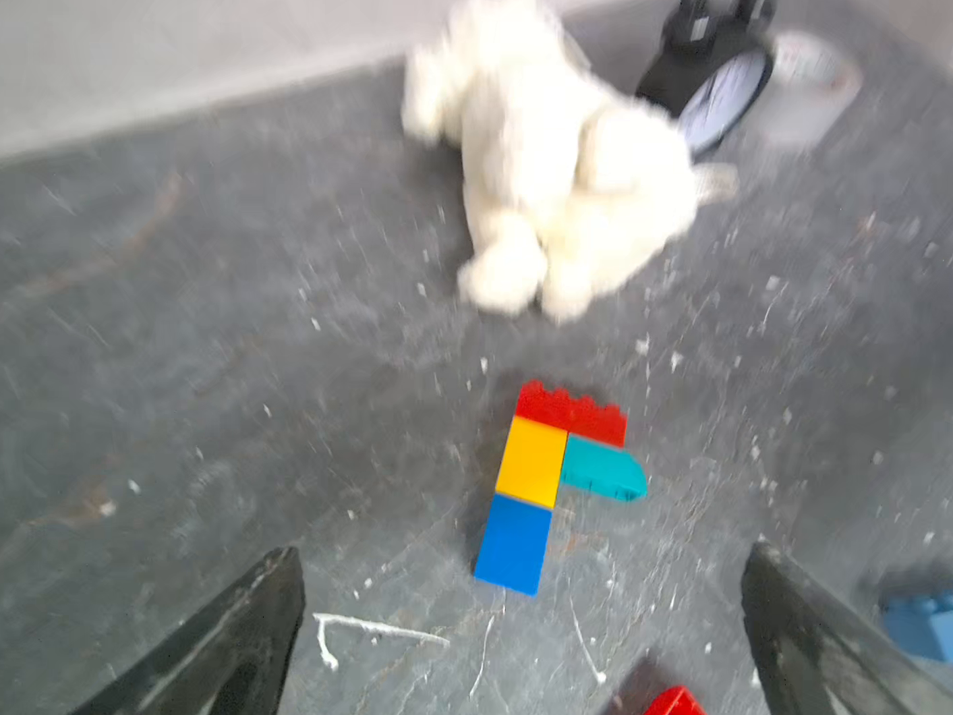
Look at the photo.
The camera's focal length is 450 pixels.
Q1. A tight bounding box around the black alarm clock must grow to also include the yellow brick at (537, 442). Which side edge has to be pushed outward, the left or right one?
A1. Left

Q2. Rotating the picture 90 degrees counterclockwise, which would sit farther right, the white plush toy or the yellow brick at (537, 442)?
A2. The yellow brick

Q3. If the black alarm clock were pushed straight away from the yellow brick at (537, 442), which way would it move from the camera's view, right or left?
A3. Right

